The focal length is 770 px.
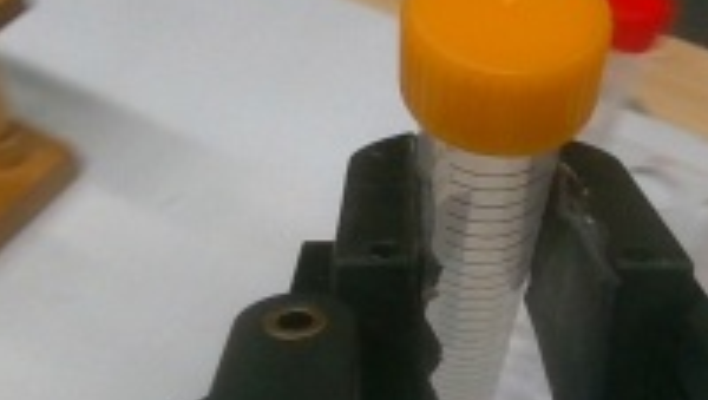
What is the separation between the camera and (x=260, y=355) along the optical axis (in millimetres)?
67

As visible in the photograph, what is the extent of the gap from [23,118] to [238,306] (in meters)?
0.131

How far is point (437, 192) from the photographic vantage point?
0.080 meters

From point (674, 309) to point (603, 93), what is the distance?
135 mm

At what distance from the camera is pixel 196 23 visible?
370mm

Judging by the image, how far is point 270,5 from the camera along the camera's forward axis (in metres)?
0.381

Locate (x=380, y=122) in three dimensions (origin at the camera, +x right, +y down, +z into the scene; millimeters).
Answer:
(12, -34, 333)

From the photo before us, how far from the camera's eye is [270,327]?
0.071 m

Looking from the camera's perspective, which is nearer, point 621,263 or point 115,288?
point 621,263

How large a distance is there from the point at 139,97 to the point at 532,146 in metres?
0.295

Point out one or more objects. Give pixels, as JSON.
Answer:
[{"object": "orange-capped tube", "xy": [497, 164]}]

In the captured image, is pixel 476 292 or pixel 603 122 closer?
pixel 476 292

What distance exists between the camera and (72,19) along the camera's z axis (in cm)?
36.7

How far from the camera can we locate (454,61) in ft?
0.187

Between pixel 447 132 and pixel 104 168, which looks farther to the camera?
pixel 104 168

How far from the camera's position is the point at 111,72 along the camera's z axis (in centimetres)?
34.5

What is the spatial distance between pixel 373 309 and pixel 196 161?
24.7cm

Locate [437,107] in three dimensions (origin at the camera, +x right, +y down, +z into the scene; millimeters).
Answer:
(7, -7, 62)
